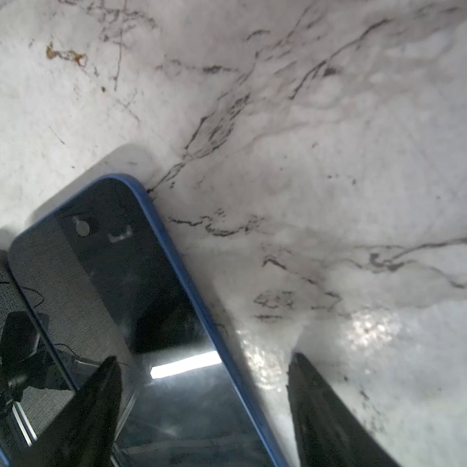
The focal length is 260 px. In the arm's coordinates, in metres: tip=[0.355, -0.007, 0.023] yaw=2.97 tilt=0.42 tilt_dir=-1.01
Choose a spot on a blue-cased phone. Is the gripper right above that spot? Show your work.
Blue-cased phone: at (127, 283)
Where the gripper would land: (198, 368)
Gap right in the image ≈ -0.027 m
Gap up in the image ≈ 0.029 m
Image right, in the arm's axes = (cos(yaw), sin(yaw)) = (cos(2.97), sin(2.97)) = (-0.985, 0.171)
Image up, in the arm's axes = (-sin(yaw), cos(yaw)) = (-0.171, -0.985)
Move = gap right × image right + gap up × image up = -0.027 × (-0.985, 0.171) + 0.029 × (-0.171, -0.985) = (0.022, -0.033) m
Target = tip + move = (0.355, -0.007) + (0.022, -0.033) = (0.377, -0.040) m
Length of the move = √(0.022² + (-0.033)²) = 0.040 m
Lined up (within 0.02 m)? 0.040 ≥ 0.02, so no
